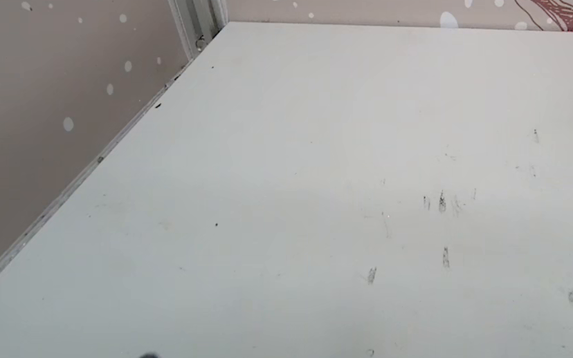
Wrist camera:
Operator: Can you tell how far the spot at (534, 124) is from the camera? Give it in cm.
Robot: 29.8 centimetres
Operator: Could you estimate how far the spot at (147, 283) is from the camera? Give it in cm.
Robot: 27.7 centimetres
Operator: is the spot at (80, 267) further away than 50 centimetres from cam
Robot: No
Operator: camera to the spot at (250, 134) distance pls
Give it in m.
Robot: 0.351 metres
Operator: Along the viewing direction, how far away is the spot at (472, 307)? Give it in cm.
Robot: 22.1 centimetres
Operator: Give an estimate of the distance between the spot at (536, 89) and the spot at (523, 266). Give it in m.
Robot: 0.161 metres
